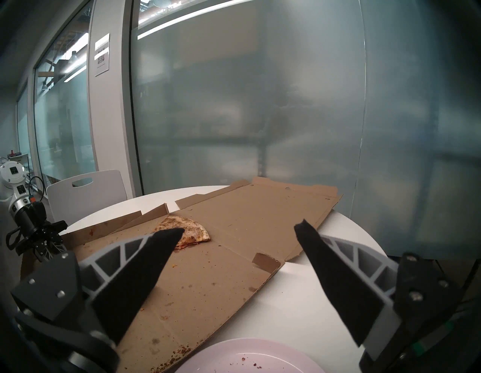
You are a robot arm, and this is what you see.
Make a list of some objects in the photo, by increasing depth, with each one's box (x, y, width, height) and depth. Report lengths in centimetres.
1. pizza slice: [152, 215, 58, 34], 43.8 cm
2. cardboard pizza box: [63, 177, 279, 196], 50.1 cm
3. white plastic chair: [47, 170, 80, 55], 88.3 cm
4. white paper sign: [94, 33, 16, 43], 113.6 cm

